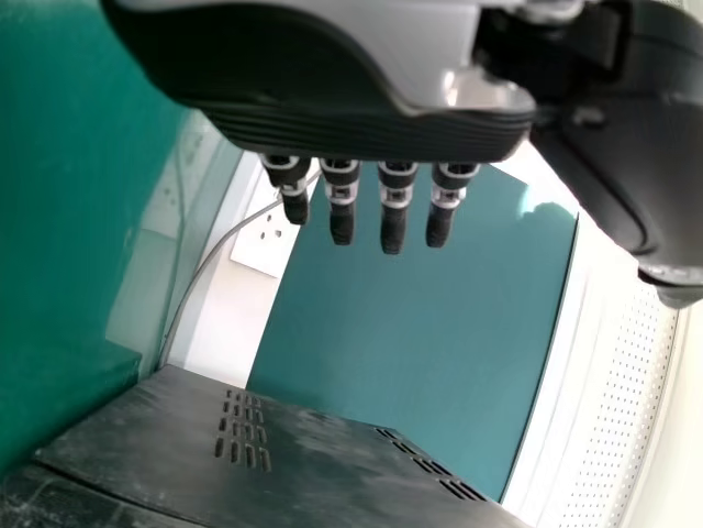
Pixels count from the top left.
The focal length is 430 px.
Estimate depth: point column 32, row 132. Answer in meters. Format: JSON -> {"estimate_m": 0.091}
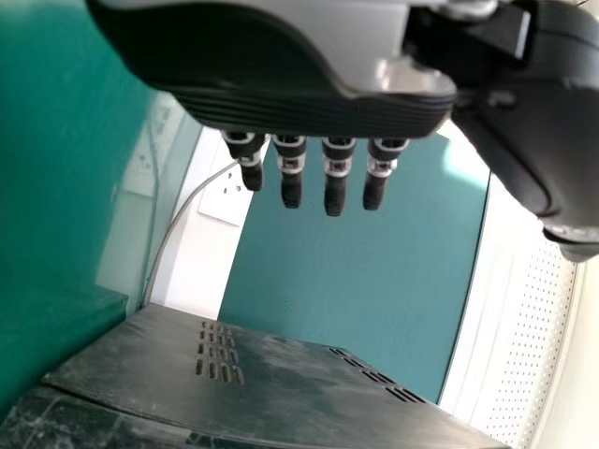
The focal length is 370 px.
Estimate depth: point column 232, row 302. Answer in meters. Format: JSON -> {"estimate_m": 0.536}
